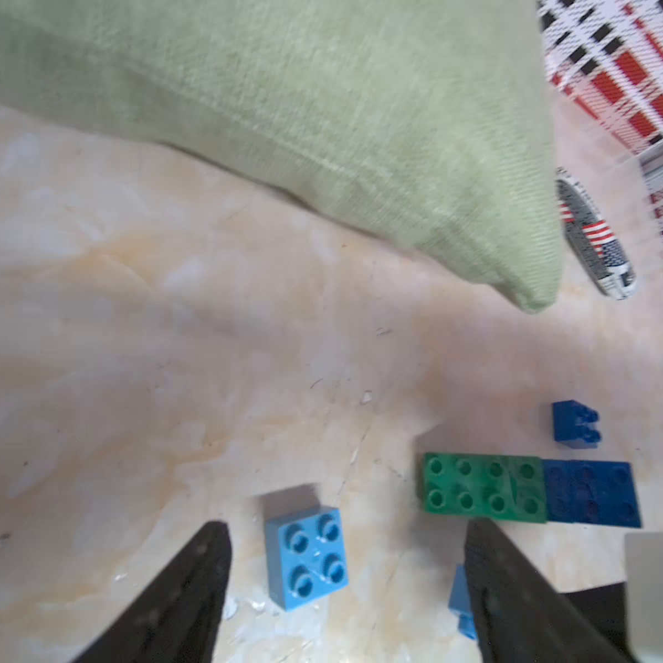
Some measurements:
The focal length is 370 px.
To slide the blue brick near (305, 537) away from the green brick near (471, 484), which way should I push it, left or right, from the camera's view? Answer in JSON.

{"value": "left"}

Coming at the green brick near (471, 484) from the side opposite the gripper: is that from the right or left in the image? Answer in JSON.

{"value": "right"}

